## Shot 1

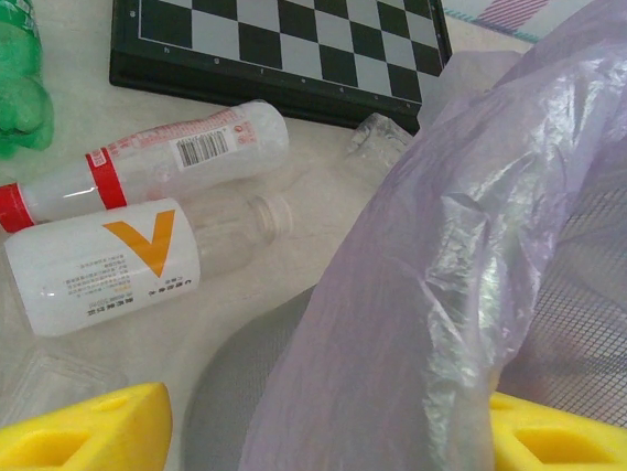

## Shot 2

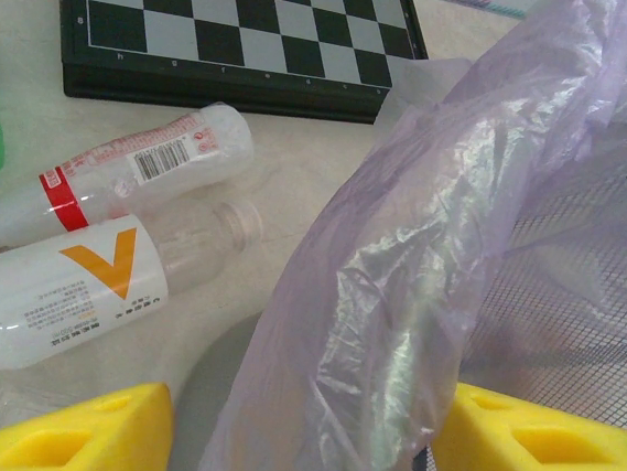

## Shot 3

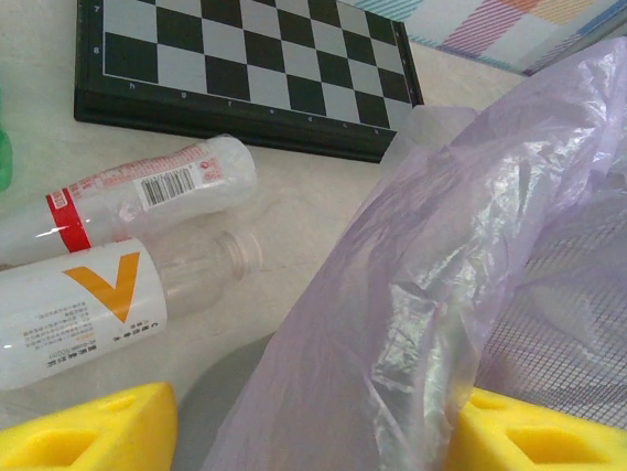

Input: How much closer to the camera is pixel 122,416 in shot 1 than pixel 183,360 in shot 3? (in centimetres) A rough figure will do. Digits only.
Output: 25
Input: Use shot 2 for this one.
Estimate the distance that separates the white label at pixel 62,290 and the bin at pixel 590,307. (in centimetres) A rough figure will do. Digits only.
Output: 29
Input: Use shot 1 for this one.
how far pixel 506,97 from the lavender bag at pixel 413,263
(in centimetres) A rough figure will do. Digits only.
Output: 4
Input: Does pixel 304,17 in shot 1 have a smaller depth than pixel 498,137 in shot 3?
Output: no
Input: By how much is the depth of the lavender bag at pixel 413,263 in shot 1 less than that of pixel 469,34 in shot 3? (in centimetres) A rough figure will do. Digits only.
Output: 59
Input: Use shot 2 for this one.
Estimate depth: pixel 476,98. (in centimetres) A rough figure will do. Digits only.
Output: 10
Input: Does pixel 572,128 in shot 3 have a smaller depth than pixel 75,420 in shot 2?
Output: no
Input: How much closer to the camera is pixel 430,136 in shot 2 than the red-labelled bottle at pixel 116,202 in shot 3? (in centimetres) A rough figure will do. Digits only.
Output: 19
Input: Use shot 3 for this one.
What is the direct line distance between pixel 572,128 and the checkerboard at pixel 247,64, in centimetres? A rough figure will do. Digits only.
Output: 34
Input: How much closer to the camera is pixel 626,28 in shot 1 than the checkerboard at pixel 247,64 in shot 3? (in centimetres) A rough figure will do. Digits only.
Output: 30
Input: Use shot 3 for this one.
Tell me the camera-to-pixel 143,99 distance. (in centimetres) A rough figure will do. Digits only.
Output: 33
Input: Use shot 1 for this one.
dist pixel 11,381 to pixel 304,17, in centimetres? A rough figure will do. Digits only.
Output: 38
